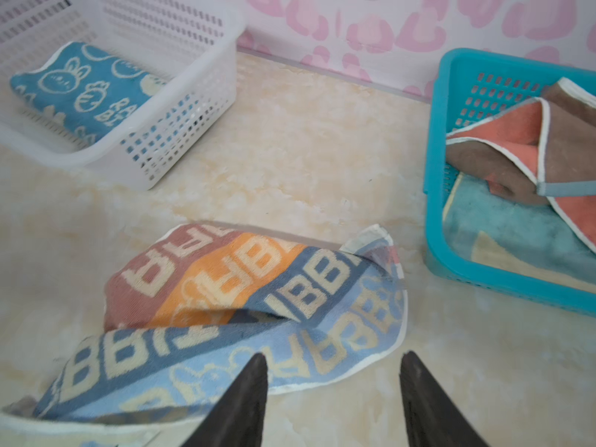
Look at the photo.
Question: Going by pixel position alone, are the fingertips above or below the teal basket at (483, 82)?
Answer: In the image, the fingertips are below the teal basket at (483, 82).

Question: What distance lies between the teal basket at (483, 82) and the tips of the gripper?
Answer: 13.7 inches from the fingertips.

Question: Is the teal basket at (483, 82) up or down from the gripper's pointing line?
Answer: It's up in the gripper's frame.

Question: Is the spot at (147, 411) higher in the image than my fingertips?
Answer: No.

